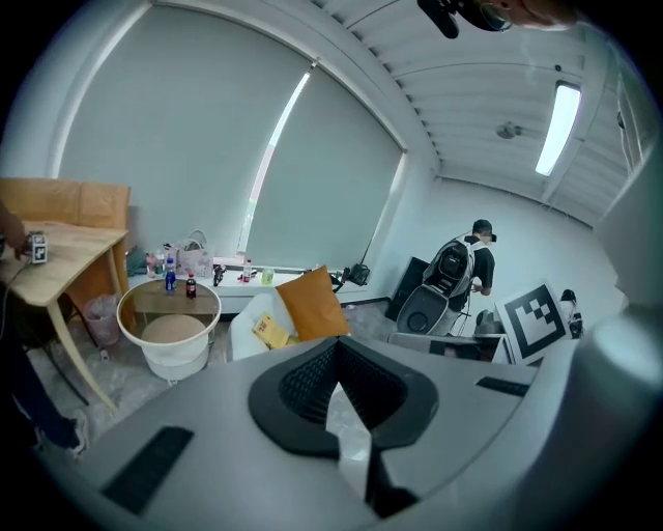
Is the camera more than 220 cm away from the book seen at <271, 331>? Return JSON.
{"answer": false}

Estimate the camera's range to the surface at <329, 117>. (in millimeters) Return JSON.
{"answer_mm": 1216}

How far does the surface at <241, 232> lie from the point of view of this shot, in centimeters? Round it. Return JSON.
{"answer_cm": 129}

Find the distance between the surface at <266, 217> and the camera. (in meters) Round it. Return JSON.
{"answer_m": 1.32}

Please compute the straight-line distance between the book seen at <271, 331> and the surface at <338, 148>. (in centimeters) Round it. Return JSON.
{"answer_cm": 178}

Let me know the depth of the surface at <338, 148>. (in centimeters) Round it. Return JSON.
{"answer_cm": 143}

